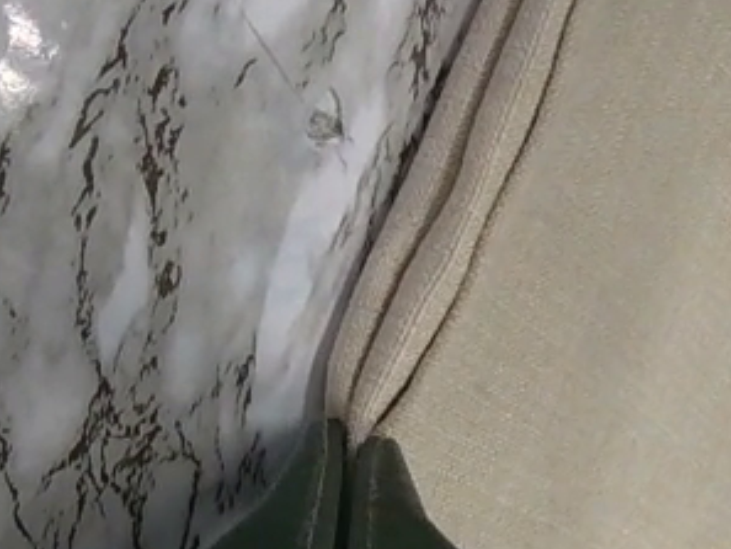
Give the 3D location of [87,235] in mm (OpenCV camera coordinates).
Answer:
(-35, -5, 123)

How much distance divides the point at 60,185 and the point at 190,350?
2.9 cm

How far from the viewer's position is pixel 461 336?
16.3cm

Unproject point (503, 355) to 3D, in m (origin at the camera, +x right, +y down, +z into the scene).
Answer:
(0.025, 0.015, 0.171)

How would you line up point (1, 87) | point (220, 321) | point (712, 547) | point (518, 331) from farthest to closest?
point (712, 547), point (518, 331), point (220, 321), point (1, 87)

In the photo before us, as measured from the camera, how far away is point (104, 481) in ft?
0.42

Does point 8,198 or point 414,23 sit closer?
point 8,198

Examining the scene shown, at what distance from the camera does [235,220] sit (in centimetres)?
13.7

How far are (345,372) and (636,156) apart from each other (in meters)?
0.08

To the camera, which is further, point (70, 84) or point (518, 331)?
point (518, 331)

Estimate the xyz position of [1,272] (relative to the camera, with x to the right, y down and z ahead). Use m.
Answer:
(-0.043, 0.000, 0.116)

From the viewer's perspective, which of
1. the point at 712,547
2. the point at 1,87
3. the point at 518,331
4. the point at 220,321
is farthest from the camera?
the point at 712,547

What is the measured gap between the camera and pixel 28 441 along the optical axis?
0.12m

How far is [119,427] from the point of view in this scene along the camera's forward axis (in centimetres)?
13.0

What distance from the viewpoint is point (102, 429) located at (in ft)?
0.42

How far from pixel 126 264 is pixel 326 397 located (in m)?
0.04

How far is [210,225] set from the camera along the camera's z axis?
13.4cm

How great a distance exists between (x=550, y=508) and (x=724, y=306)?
69mm

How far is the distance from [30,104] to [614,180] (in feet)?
0.37

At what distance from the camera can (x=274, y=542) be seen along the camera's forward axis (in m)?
0.10

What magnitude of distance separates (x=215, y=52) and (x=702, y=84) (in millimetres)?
114

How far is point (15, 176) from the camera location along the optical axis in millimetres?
116

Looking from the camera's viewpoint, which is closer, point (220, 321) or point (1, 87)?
point (1, 87)
